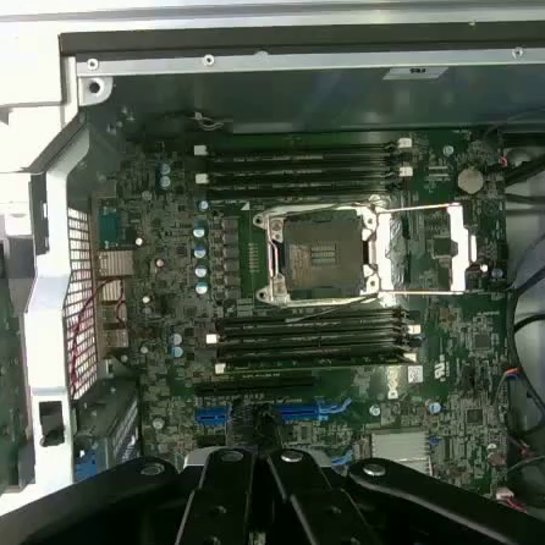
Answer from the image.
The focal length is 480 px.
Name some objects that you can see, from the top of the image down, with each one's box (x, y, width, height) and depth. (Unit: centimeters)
- green computer motherboard: [93, 130, 414, 364], 36.1 cm
- black memory slot: [208, 144, 187, 21], 35.6 cm
- black memory slot: [207, 156, 188, 19], 35.6 cm
- black memory slot: [209, 167, 187, 20], 35.6 cm
- black memory slot: [208, 181, 185, 19], 35.8 cm
- black memory slot: [216, 305, 191, 26], 36.1 cm
- black memory slot: [216, 315, 187, 25], 36.1 cm
- black memory slot: [218, 327, 185, 30], 36.1 cm
- black memory slot: [218, 338, 185, 26], 36.1 cm
- black memory slot: [226, 349, 178, 25], 35.8 cm
- blue plastic part: [275, 403, 46, 20], 36.2 cm
- blue plastic part: [194, 407, 36, 19], 35.7 cm
- blue plastic part: [75, 451, 23, 30], 24.0 cm

